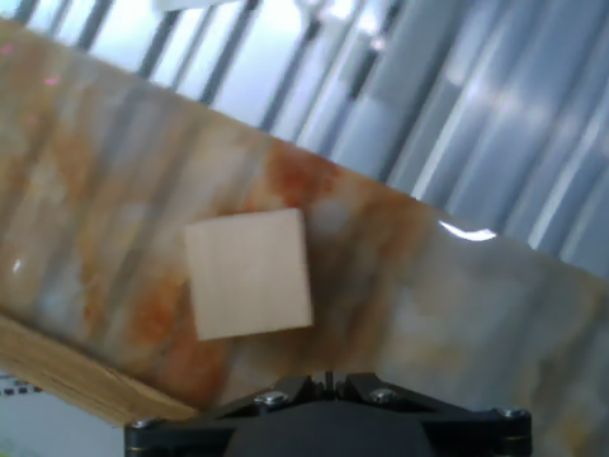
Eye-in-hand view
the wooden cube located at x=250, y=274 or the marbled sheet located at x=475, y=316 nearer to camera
The wooden cube, by the look of it.
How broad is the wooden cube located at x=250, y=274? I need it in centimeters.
About 6.0 centimeters.
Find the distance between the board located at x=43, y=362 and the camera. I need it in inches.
13.5 inches or so.
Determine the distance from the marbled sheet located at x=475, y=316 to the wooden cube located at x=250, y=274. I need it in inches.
That's roughly 5.9 inches.
